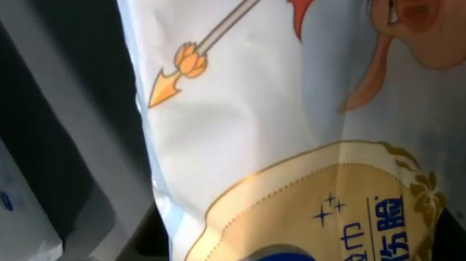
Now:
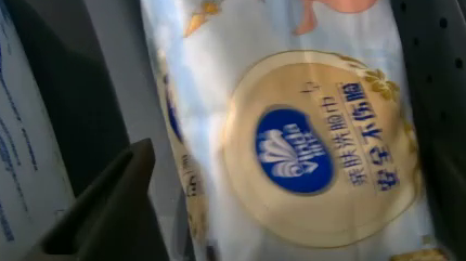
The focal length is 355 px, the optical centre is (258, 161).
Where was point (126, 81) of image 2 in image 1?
[25, 40]
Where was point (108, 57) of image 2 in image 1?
[5, 23]
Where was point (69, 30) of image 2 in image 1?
out of view
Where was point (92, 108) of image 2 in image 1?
out of view
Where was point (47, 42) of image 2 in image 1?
out of view
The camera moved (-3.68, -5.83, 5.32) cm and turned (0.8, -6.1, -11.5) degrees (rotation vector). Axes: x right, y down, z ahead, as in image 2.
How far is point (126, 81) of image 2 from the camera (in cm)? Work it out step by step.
Same point in image 1: (25, 40)
Lens distortion: small
With the camera's turn undone = (25, 40) rotated by (-0.8, 6.1, 11.5) degrees = (102, 15)
Parallax in y = 15 - 81 = -66 px
Pixels from centre = 15 - 161 = -146 px
Depth = (focal length × move down - pixels from centre × move ahead) / parallax = (355 × (-5.83) - (-146) × 5.32) / (-66) = (-2069.65 - (-776.72)) / (-66) = -1292.93 / (-66) = 19.6 cm
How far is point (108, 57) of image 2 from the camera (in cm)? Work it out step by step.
Same point in image 1: (5, 23)
Lens distortion: small
With the camera's turn undone = (5, 23) rotated by (-0.8, 6.1, 11.5) degrees = (88, -4)
Parallax in y = -4 - 57 = -61 px
Pixels from centre = -4 - 161 = -165 px
Depth = (focal length × move down - pixels from centre × move ahead) / parallax = (355 × (-5.83) - (-165) × 5.32) / (-61) = (-2069.65 - (-877.8)) / (-61) = -1191.85 / (-61) = 19.5 cm
